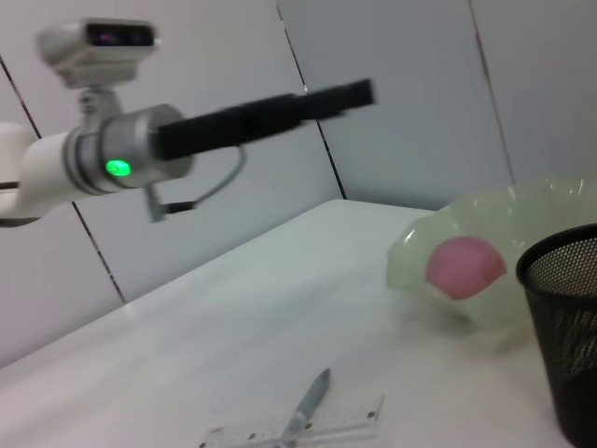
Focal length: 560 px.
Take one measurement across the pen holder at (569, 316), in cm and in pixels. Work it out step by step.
True size ~ 10.5 cm
Opposite edges: (556, 233), (556, 415)
Size in pixels = 415 - 233 = 182 px
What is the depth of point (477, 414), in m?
0.370
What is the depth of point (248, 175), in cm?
89.9
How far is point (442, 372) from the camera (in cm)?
42.3
